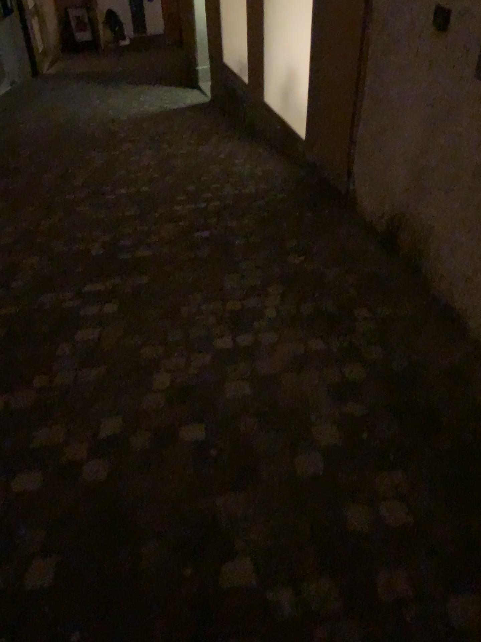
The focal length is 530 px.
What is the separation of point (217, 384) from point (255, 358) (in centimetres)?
20

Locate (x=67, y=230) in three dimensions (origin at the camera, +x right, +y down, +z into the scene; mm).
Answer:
(-1095, -531, 3389)

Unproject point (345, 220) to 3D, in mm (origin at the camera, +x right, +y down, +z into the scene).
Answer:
(654, -575, 3275)

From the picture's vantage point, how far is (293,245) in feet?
9.75

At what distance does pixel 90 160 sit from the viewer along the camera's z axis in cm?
484

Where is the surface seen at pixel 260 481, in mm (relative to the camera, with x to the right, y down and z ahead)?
(62, 495, 1573)

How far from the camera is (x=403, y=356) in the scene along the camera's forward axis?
6.70 ft

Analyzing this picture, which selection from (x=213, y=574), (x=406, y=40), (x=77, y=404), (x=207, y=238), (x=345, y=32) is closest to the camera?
(x=213, y=574)

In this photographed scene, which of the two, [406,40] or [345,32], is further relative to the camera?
[345,32]

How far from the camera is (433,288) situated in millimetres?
2395

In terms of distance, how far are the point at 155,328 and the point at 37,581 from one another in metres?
1.17

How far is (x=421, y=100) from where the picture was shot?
232 cm

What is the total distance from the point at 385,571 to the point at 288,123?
4.09 m

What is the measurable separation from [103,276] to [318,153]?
1961 millimetres

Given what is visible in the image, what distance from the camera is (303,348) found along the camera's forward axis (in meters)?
2.12

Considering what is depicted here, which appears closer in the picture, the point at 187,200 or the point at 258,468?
the point at 258,468

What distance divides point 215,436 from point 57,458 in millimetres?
502

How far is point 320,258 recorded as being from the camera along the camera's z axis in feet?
9.23

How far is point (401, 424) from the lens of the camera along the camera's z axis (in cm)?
173

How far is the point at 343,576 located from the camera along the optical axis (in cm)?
129

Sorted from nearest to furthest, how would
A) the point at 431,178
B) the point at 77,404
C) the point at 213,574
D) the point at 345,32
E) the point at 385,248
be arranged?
the point at 213,574 → the point at 77,404 → the point at 431,178 → the point at 385,248 → the point at 345,32

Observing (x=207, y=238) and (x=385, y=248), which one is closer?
(x=385, y=248)

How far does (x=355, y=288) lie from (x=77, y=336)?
1.29 m
